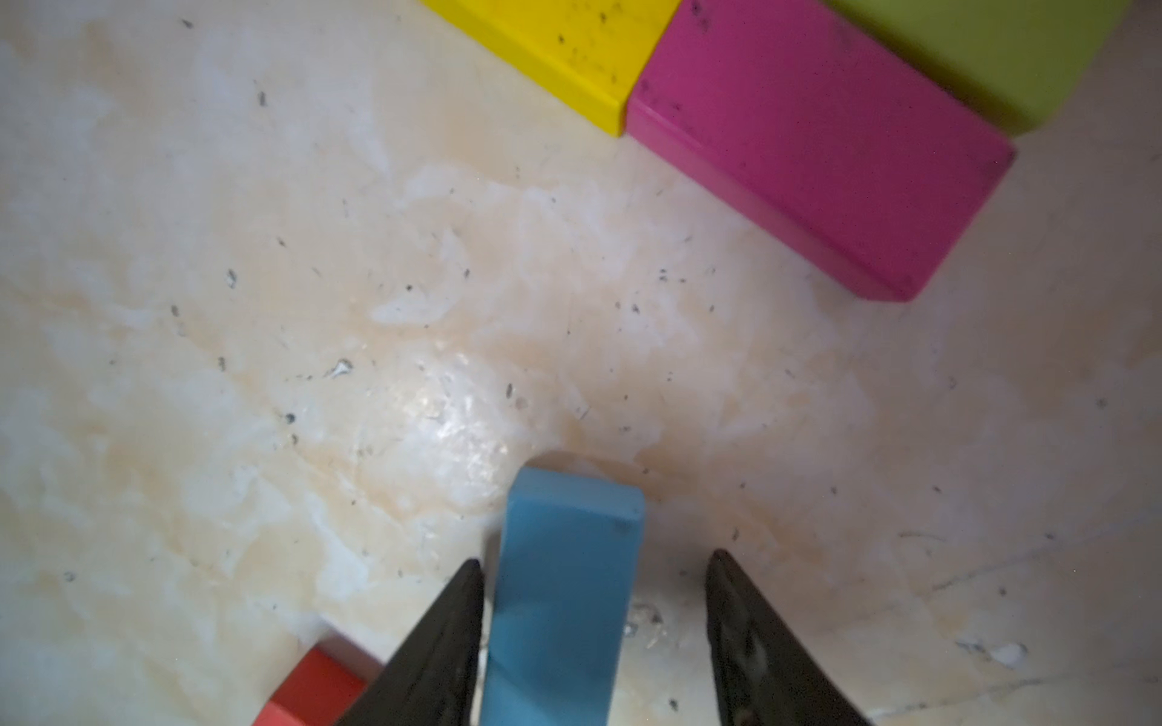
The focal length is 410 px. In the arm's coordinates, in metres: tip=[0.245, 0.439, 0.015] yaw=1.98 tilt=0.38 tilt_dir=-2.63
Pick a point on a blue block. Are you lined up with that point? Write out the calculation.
Blue block: pixel (565, 590)
Going straight down, the gripper lands at: (584, 590)
Gap right in the picture ≈ -0.004 m
Gap up in the picture ≈ 0.007 m
Picture right, in the arm's axes = (cos(yaw), sin(yaw)) = (cos(1.98), sin(1.98)) = (-0.398, 0.917)
Picture up, in the arm's axes = (-sin(yaw), cos(yaw)) = (-0.917, -0.398)
Move = gap right × picture right + gap up × picture up = -0.004 × (-0.398, 0.917) + 0.007 × (-0.917, -0.398) = (-0.005, -0.006) m
New position = tip + move = (0.245, 0.439) + (-0.005, -0.006) = (0.240, 0.433) m
Distance to move = √((-0.005)² + (-0.006)²) = 0.008 m
Lined up (within 0.02 m)? 0.008 < 0.02, so yes
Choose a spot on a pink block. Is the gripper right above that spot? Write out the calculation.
Pink block: pixel (816, 144)
Going straight down, the gripper lands at: (584, 590)
Gap right in the picture ≈ 0.040 m
Gap up in the picture ≈ 0.086 m
Picture right, in the arm's axes = (cos(yaw), sin(yaw)) = (cos(1.98), sin(1.98)) = (-0.398, 0.917)
Picture up, in the arm's axes = (-sin(yaw), cos(yaw)) = (-0.917, -0.398)
Move = gap right × picture right + gap up × picture up = 0.040 × (-0.398, 0.917) + 0.086 × (-0.917, -0.398) = (-0.095, 0.002) m
New position = tip + move = (0.245, 0.439) + (-0.095, 0.002) = (0.150, 0.441) m
Distance to move = √((-0.095)² + 0.002²) = 0.095 m
Lined up (within 0.02 m)? 0.095 ≥ 0.02, so no
